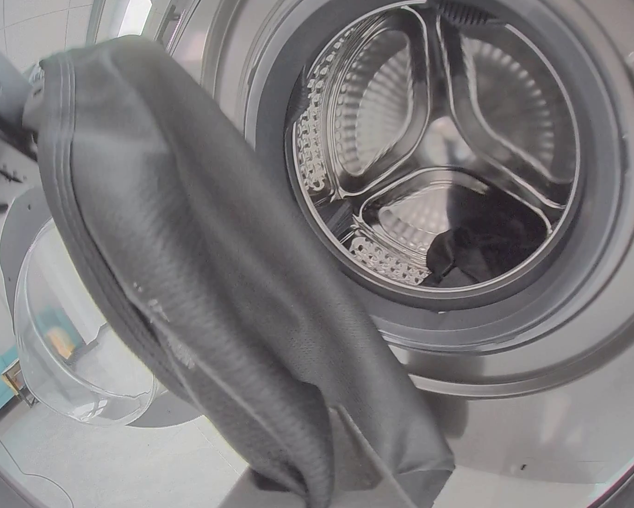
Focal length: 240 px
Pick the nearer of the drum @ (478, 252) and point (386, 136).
Should be the drum @ (478, 252).

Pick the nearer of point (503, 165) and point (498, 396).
Should be point (498, 396).

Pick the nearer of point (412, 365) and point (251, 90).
Should be point (251, 90).

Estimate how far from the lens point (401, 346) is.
247 mm, roughly.

